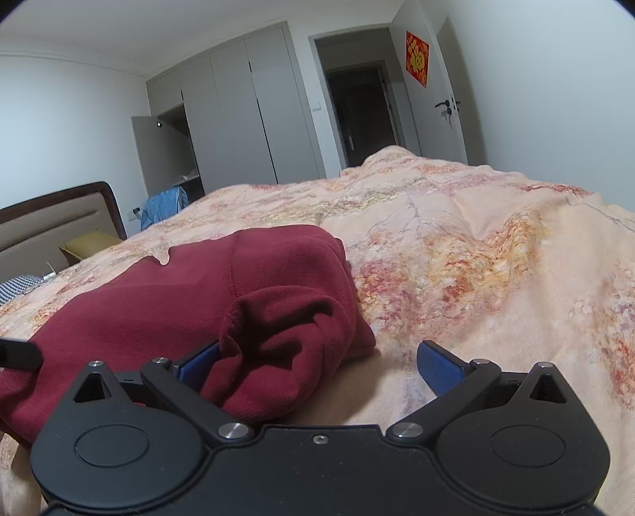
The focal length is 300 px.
The image puts the open dark doorway seen at 361,111 at a depth of 3.9 m.
The depth of the red decoration seen at 416,60 is 2.0 m.
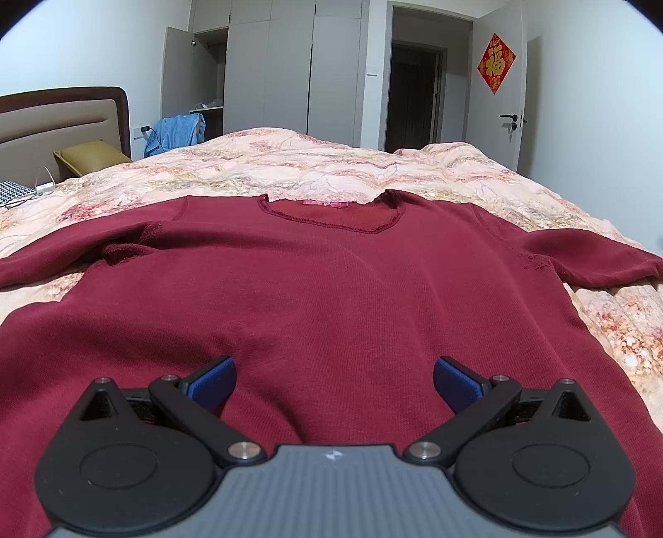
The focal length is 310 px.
The image puts the point at 523,95 at a depth of 1.6 m.
The depth of the point at 114,152 is 1.3 m.
